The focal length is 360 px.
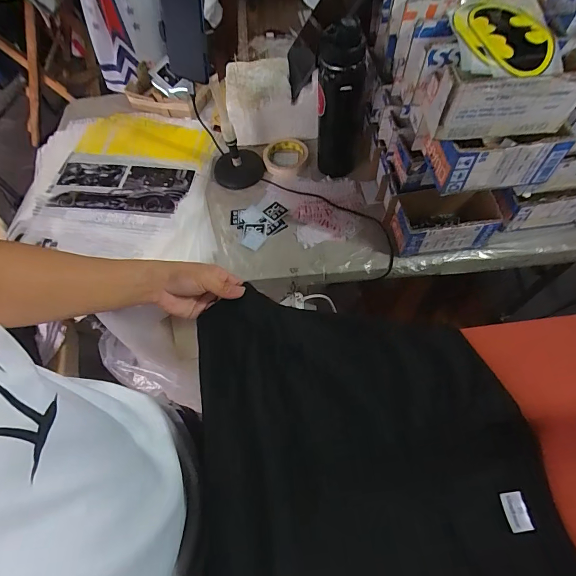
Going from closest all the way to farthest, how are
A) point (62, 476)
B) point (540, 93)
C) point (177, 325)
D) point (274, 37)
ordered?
point (62, 476) → point (540, 93) → point (177, 325) → point (274, 37)

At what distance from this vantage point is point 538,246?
2.087ft

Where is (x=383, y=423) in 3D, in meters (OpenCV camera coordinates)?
(0.115, 0.163, 0.428)

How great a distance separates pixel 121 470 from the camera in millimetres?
294

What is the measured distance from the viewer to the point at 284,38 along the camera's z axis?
1086 mm

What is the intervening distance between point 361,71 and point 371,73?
0.356 ft

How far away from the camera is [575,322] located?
42.3 cm

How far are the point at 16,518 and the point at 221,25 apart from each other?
1.722 metres

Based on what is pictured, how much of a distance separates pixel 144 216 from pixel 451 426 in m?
0.645

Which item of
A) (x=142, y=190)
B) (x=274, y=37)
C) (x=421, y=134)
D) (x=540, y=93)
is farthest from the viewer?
(x=274, y=37)

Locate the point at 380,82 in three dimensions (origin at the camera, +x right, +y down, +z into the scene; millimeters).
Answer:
(171, -381, 659)

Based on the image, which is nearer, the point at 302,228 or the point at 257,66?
the point at 302,228

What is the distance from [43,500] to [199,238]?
534 millimetres

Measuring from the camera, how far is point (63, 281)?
399mm

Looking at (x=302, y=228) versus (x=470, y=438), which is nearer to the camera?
(x=470, y=438)

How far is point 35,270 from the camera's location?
15.09 inches

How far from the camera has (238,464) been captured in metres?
0.456

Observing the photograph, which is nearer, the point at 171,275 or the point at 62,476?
the point at 62,476

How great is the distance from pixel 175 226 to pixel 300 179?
0.909 feet

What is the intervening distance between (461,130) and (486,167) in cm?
7.3

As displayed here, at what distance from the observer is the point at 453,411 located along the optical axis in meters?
0.398

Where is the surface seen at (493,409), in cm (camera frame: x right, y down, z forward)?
(21.9, 12.9, 37.8)

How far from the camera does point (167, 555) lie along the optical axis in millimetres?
324
